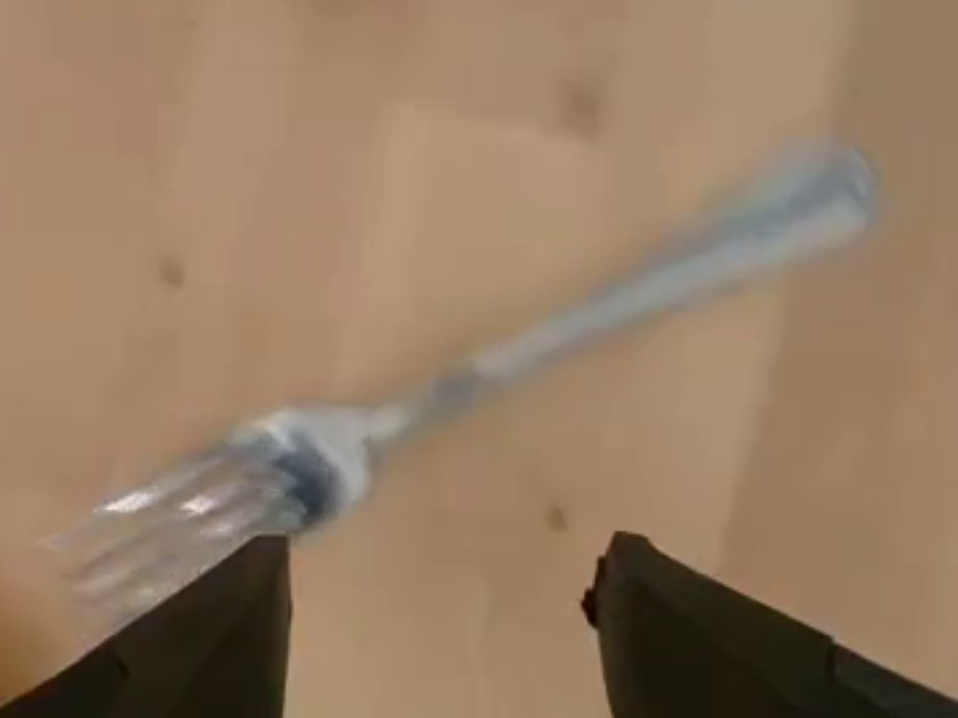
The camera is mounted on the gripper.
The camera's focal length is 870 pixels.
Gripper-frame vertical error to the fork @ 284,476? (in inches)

down: 0.8 inches

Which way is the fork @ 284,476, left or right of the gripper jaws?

left

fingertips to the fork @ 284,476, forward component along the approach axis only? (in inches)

3.1 inches

